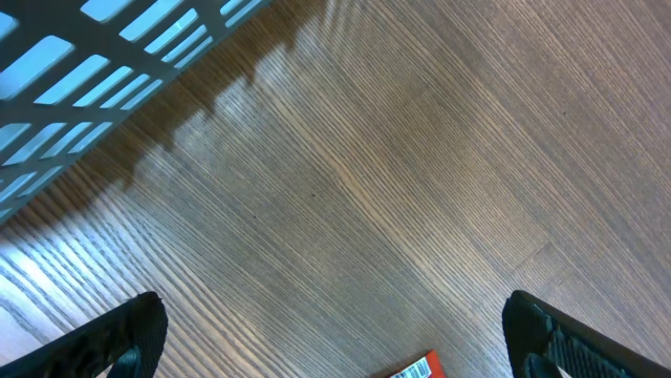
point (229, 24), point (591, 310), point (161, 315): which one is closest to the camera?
point (161, 315)

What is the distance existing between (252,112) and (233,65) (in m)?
0.04

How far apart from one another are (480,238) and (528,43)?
0.520 ft

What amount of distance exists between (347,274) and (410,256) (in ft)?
0.17

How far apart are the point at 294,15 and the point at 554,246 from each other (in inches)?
10.88

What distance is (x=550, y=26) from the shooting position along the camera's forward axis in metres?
0.27

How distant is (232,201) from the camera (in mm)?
247

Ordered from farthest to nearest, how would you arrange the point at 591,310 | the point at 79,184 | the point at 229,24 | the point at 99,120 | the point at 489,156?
1. the point at 591,310
2. the point at 489,156
3. the point at 79,184
4. the point at 229,24
5. the point at 99,120

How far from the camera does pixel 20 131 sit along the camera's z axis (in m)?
0.13

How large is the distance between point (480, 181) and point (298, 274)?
0.527ft

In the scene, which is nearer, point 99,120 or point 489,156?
point 99,120

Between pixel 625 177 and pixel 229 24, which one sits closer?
pixel 229 24

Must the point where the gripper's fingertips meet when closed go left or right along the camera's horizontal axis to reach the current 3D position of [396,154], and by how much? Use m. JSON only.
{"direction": "right", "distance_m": 0.046}

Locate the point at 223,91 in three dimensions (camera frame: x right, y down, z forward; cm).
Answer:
(-8.1, -7.0, 24.1)

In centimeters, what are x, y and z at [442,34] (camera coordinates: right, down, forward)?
(7.9, -11.8, 25.6)

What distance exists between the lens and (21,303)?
0.779 ft

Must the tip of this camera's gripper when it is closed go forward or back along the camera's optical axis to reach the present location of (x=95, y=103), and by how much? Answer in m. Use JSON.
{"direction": "forward", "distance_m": 0.071}

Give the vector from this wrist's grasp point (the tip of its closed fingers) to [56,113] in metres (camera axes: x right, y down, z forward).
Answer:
(-0.120, -0.066, 0.049)

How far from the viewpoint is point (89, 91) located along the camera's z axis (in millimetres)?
151

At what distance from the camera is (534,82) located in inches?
10.56

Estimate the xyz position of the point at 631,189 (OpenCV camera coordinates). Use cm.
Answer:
(25.1, -0.1, 28.7)

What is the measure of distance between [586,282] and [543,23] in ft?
0.72

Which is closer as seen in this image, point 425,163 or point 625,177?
point 425,163

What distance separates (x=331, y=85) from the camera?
0.818 ft

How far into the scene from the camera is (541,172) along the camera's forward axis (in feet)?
0.91

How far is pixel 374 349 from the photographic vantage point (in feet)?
0.89

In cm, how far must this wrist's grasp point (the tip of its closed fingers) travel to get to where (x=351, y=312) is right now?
18.2
